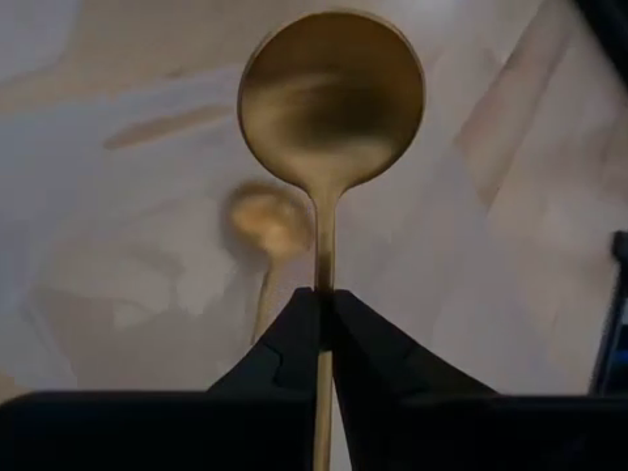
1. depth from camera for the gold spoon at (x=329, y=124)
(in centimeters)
8.8 cm
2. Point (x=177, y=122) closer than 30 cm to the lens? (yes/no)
Yes
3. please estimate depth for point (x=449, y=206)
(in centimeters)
25.9 cm
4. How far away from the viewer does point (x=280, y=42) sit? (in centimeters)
8.4 cm
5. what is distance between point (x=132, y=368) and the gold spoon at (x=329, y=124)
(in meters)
0.114 m
